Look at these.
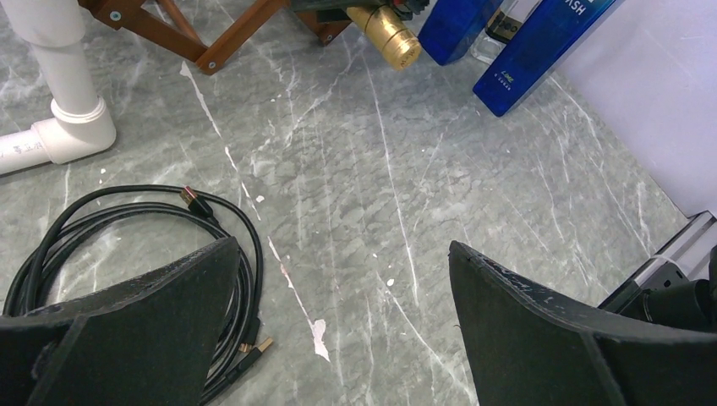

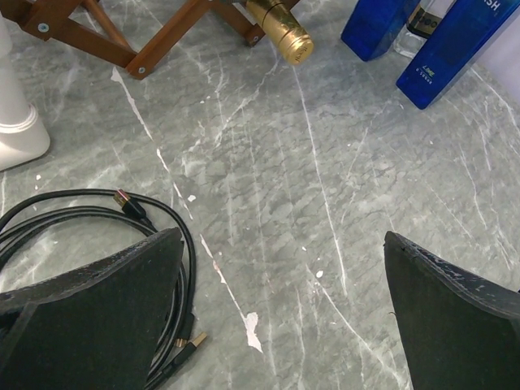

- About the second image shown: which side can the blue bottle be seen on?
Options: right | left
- right
